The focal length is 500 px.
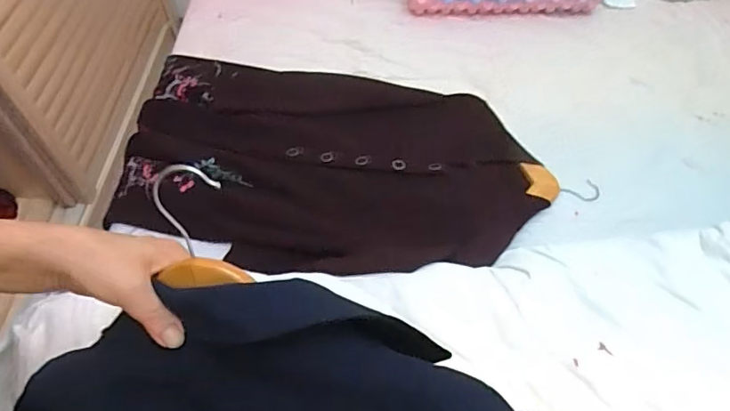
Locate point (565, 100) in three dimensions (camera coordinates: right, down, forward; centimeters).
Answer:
(39.8, -20.7, 99.2)

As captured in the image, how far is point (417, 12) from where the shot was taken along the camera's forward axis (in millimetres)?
1155

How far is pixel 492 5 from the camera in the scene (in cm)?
113.6

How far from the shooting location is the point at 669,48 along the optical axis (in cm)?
108.8

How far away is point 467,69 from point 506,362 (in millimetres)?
678

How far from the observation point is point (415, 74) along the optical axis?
1081 millimetres

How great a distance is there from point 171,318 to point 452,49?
2.992 feet

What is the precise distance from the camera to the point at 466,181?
87.7 cm

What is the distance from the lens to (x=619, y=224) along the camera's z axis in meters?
0.836

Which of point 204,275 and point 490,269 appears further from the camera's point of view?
point 490,269

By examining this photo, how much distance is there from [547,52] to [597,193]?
36.1 cm

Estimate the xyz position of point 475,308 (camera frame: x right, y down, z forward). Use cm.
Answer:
(14.5, 13.4, 65.3)

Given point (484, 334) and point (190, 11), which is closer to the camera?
point (484, 334)

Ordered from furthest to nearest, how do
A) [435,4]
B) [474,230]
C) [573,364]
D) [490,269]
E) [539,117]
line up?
[435,4] → [539,117] → [474,230] → [490,269] → [573,364]

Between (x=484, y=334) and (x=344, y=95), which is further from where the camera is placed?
(x=344, y=95)

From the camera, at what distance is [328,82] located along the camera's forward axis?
1.052 metres

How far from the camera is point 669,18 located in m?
1.152

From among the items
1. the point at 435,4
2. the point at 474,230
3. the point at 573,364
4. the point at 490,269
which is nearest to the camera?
the point at 573,364

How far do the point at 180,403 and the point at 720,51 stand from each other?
1.261m

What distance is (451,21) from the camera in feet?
3.799

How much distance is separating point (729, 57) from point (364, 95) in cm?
80.1

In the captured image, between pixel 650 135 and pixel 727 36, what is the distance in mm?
453

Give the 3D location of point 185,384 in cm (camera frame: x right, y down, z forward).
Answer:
(-14.8, 14.8, 41.3)
